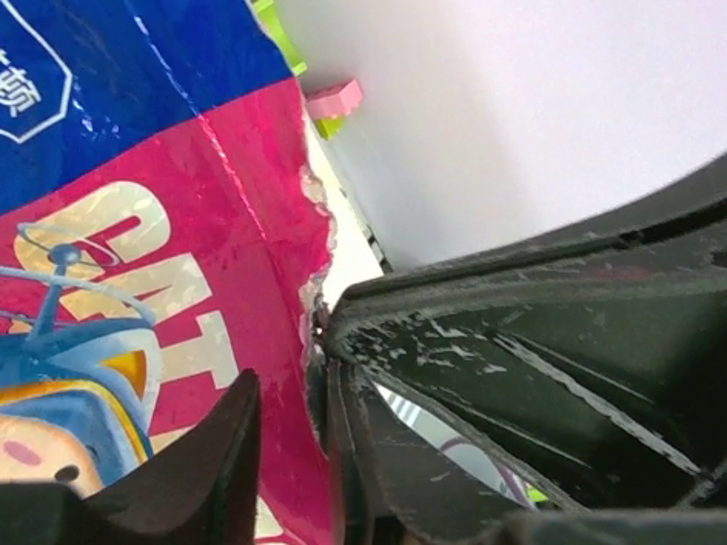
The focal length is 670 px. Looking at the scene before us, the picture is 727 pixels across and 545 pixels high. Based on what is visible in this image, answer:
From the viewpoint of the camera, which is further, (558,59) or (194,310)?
(558,59)

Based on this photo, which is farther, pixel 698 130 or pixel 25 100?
pixel 698 130

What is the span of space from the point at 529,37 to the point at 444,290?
0.465 m

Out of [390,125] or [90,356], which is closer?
[90,356]

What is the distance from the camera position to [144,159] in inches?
5.09

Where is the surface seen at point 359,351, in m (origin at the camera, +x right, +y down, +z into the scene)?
(-0.001, 0.017, 0.141)

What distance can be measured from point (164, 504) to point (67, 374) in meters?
0.089

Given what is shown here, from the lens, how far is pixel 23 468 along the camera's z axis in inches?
5.98

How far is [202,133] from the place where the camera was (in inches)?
4.99

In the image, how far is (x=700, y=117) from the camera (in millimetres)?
531

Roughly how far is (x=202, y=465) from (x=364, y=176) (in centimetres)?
62.5

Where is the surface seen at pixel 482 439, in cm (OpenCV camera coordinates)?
(2.6, 3.6, 14.6)

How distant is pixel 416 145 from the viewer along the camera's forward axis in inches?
25.67

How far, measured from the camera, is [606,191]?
600mm

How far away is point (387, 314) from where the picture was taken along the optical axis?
13.7 cm

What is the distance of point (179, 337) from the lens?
0.481 ft

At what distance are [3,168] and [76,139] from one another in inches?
0.69

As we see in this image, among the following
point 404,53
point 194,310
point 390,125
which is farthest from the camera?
point 390,125

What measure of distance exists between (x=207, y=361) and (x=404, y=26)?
49.6 cm

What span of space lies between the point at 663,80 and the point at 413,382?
1.538 feet

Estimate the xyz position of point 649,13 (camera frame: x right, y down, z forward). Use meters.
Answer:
(0.203, -0.186, 0.501)

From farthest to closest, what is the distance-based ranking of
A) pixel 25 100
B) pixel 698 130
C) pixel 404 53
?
pixel 404 53, pixel 698 130, pixel 25 100

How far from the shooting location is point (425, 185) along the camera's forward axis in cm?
67.8
